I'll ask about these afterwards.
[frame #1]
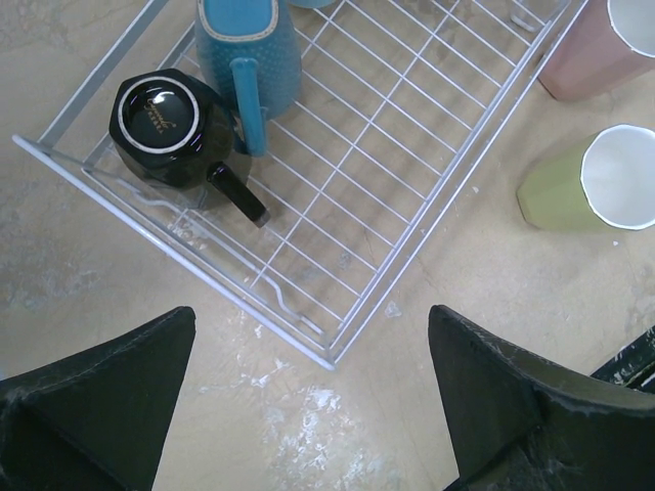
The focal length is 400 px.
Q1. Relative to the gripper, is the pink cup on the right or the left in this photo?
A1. Right.

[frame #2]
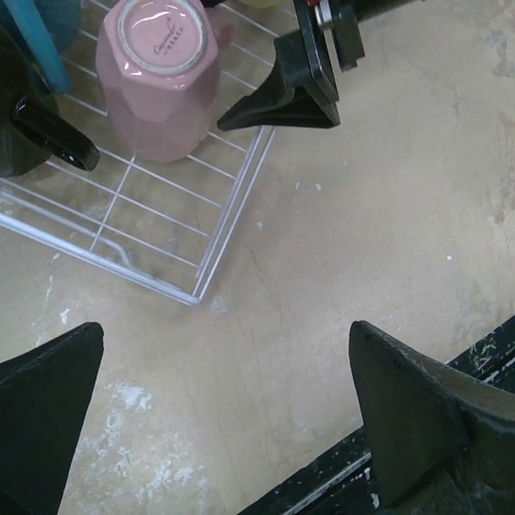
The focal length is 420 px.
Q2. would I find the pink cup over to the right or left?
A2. Left.

